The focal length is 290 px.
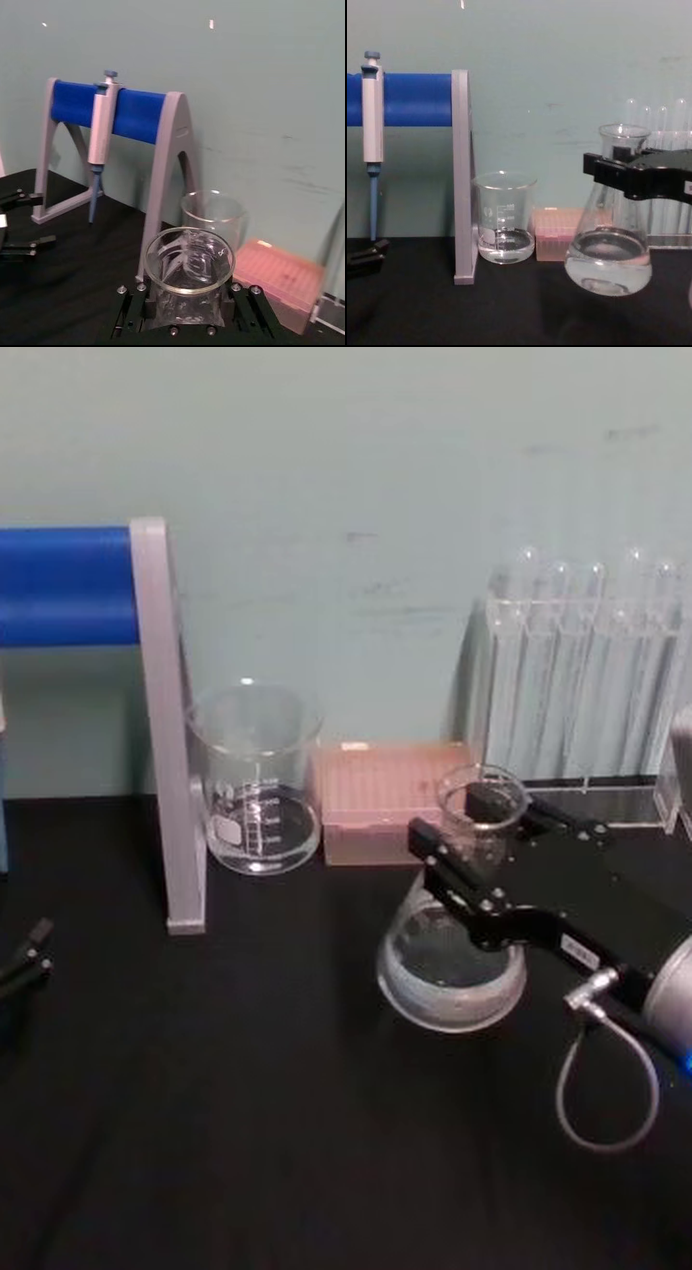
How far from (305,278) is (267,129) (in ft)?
0.679

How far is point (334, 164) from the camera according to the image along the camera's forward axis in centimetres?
36.4

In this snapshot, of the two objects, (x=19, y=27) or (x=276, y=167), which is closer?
(x=276, y=167)

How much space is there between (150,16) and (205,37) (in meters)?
0.111

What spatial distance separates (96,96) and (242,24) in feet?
0.729

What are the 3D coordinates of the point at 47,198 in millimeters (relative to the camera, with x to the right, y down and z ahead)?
(-295, 62, 677)

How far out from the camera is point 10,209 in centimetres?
38.7

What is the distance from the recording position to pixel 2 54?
796 millimetres

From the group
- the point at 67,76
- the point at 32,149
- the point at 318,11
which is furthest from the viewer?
the point at 32,149

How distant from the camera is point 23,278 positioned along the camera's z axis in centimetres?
43.4

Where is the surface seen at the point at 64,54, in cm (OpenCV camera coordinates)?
(-23.7, -25.9, 63.0)

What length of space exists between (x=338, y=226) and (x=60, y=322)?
38.7cm

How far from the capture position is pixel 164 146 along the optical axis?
379 millimetres

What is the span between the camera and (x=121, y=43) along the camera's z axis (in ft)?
1.706

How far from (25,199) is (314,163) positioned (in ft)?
1.291

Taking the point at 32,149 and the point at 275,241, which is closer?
the point at 275,241

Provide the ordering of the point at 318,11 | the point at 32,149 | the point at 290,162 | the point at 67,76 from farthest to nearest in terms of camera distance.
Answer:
the point at 32,149 → the point at 67,76 → the point at 290,162 → the point at 318,11

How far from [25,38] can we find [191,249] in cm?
75.5

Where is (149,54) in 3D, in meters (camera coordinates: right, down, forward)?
(-0.040, -0.201, 0.490)

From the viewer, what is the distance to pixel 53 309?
0.385 m

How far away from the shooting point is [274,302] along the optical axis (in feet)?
1.200

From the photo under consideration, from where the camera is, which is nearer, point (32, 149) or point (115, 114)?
point (115, 114)

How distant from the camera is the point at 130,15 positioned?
488 mm
